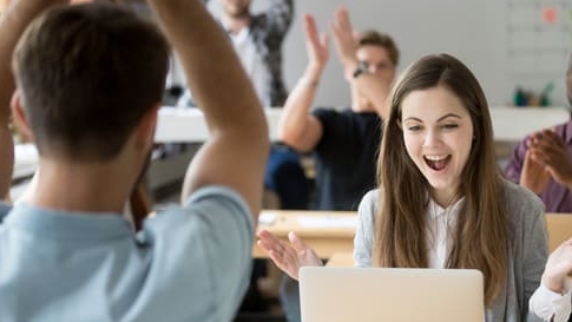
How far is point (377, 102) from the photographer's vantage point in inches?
171

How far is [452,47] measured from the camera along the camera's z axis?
7073mm

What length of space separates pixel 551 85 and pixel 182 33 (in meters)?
6.19

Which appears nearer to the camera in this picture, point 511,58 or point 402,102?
point 402,102

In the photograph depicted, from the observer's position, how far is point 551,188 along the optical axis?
3.67 m

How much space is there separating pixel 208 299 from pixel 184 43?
0.86 feet

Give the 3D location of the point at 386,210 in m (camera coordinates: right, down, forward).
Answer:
(0.24, 0.12, 2.48)

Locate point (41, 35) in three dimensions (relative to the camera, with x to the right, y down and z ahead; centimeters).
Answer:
(-23, -12, 101)

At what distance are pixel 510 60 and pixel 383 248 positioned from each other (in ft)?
15.8

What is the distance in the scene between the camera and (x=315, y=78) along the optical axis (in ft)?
14.8

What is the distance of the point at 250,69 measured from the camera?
19.5 ft

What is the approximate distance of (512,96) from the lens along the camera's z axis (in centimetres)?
698

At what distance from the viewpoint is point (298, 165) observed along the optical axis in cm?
571

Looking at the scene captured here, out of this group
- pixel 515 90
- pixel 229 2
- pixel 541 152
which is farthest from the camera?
pixel 515 90

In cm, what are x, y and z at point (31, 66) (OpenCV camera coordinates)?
(-24, -9, 101)

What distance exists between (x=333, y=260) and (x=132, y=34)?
228cm

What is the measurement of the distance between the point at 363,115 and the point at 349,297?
8.79ft

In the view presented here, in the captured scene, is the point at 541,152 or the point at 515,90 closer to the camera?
the point at 541,152

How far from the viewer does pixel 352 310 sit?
1.86 meters

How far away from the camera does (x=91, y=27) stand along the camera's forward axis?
1.00m

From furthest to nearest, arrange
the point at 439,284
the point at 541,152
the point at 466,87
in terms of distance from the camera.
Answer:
1. the point at 541,152
2. the point at 466,87
3. the point at 439,284

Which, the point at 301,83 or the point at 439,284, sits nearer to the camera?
the point at 439,284

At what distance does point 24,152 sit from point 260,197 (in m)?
4.29
